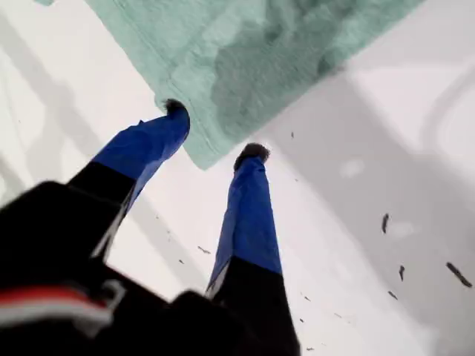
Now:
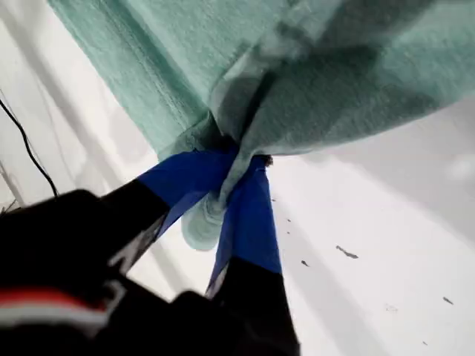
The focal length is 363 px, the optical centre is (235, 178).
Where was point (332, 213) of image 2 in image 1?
[194, 220]
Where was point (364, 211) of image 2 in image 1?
[210, 217]
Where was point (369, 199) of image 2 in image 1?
[212, 209]
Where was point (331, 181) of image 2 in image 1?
[190, 199]
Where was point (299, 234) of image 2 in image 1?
[178, 238]
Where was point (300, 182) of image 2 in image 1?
[173, 201]
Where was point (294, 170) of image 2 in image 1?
[169, 193]
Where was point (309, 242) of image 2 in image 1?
[184, 242]
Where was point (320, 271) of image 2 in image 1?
[194, 262]
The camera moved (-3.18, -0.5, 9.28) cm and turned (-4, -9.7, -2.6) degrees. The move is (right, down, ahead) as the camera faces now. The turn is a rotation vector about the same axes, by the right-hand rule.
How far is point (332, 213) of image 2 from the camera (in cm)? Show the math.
Same point in image 1: (194, 220)
Lens distortion: small
Without the rotation = (194, 220) rotated by (4, 9.7, 2.6) degrees = (254, 194)
Shift in x = 254 - 332 = -78 px
Pixels from centre = 254 - 235 = 19 px
Depth = (focal length × move right - pixels from centre × move ahead) / shift = (363 × (-3.18) - 19 × 9.28) / (-78) = (-1154.34 - 176.32) / (-78) = -1330.66 / (-78) = 17.1 cm
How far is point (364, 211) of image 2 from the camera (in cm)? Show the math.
Same point in image 1: (210, 217)
Lens distortion: small
Without the rotation = (210, 217) rotated by (4, 9.7, 2.6) degrees = (270, 192)
Shift in x = 270 - 364 = -94 px
Pixels from centre = 270 - 235 = 35 px
Depth = (focal length × move right - pixels from centre × move ahead) / shift = (363 × (-3.18) - 35 × 9.28) / (-94) = (-1154.34 - 324.8) / (-94) = -1479.14 / (-94) = 15.7 cm
